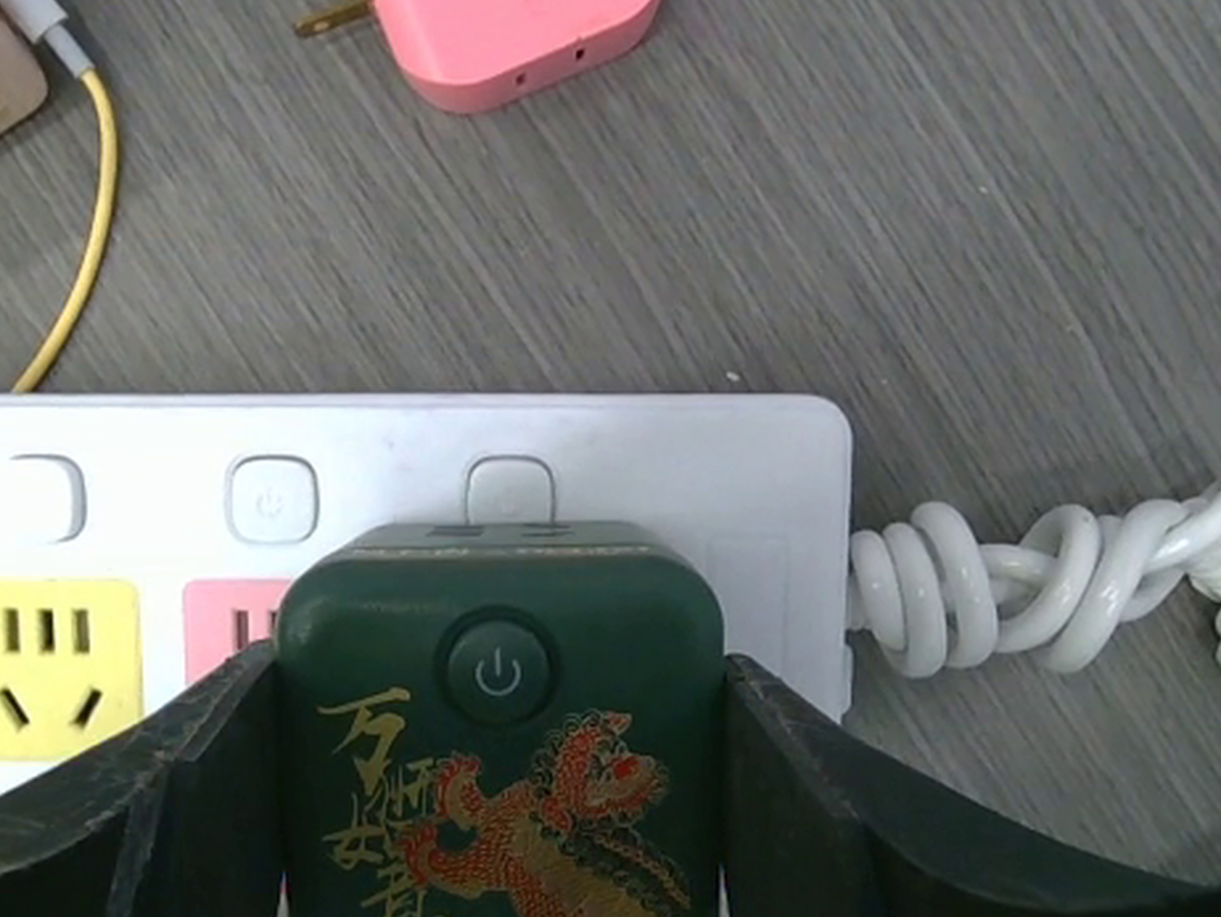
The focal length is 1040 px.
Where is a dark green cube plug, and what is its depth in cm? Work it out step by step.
Pixel: (503, 688)
Edges: (285, 759), (716, 753)
Size in pixels = √((716 - 285)² + (759 - 753)²) = 431 px
Actual size ≈ 5.4 cm
Distance = focal length · actual size / size in pixels = 1040 · 5.4 / 431 = 13.0 cm
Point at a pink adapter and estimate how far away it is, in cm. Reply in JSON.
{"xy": [498, 11], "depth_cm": 19.6}
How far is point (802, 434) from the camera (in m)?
0.183
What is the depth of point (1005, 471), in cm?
21.4
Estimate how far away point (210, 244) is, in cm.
21.5
